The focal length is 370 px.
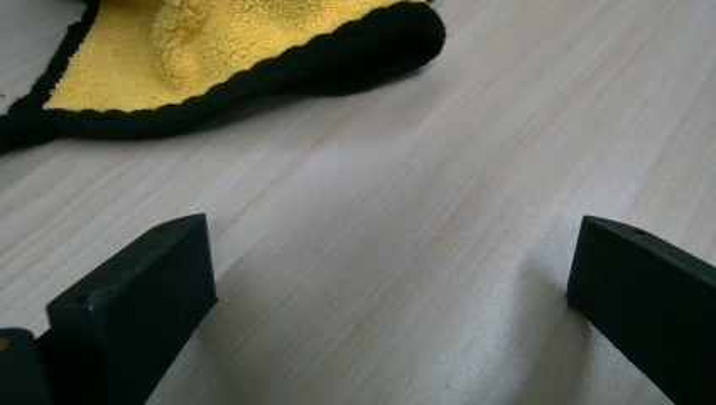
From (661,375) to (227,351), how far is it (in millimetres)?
90

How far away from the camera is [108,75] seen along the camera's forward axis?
0.13m

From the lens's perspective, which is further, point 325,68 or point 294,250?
point 325,68

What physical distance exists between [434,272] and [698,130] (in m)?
0.10

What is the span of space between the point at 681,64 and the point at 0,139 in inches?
9.29

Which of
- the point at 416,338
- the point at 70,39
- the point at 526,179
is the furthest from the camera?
the point at 70,39

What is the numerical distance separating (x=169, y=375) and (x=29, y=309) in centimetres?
4.3

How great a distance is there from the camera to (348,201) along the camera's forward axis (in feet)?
0.36

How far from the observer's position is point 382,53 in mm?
133

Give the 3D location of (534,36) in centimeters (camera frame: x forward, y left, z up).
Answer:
(14.0, -6.8, 6.4)

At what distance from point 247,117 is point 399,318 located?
0.08 metres

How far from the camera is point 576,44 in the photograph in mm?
138

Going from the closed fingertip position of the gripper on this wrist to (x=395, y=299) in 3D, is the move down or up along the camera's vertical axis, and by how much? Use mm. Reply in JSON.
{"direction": "down", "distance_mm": 18}

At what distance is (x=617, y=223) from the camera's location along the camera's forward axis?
77 millimetres

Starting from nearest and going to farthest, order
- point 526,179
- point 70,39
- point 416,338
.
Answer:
point 416,338
point 526,179
point 70,39

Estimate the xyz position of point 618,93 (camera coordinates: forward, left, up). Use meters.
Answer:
(0.127, -0.091, 0.038)

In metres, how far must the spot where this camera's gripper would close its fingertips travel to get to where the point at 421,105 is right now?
0.04

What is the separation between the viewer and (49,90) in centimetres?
12.8

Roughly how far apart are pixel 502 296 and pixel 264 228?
0.222 feet

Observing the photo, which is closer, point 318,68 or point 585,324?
point 585,324

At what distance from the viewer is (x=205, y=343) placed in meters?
0.09

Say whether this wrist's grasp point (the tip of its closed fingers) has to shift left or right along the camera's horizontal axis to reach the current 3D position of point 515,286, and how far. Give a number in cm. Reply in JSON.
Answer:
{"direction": "right", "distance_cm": 3.2}

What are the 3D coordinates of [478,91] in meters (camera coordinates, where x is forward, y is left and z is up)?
(0.128, -0.042, 0.039)

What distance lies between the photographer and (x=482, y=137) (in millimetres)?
119

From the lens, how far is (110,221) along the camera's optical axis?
0.11 meters

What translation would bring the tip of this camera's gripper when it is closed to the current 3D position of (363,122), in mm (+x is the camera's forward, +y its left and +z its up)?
(9, 8, 34)
